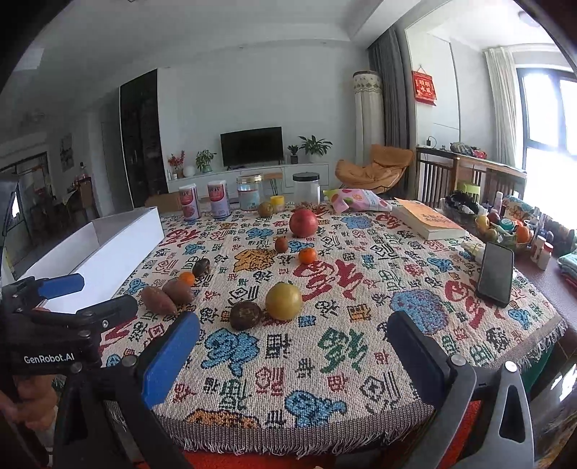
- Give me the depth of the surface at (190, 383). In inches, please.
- 7.9 in
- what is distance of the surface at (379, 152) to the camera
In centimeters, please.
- 232.1 cm
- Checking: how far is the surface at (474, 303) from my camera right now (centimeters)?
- 26.9 cm
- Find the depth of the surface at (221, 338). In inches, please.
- 10.6 in
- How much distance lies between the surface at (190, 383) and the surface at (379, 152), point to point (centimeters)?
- 274.2 cm
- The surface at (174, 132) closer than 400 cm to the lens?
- yep
